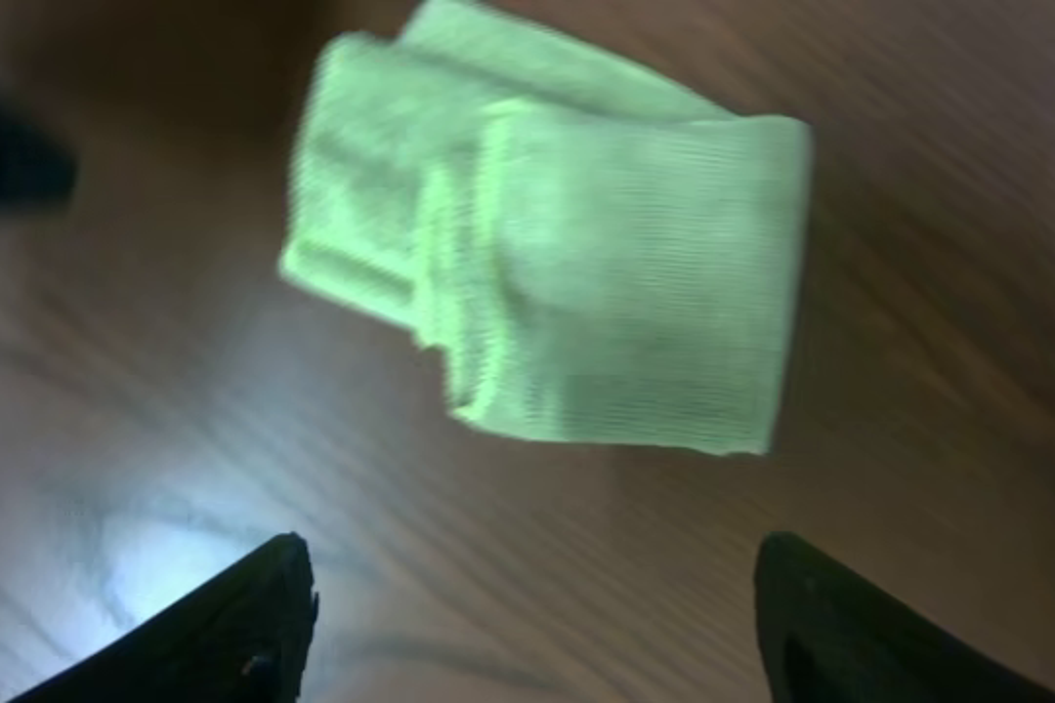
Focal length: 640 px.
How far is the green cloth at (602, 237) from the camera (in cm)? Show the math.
Real size: about 17.3 cm
Endpoints: (294, 186), (797, 270)
Apparent size = sqrt((797 - 294)^2 + (270 - 186)^2) = 510 px
Depth = focal length * real size / apparent size = 640 * 17.3 / 510 = 21.7 cm
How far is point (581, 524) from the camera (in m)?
0.236
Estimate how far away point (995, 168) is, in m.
0.259
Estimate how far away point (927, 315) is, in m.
0.253
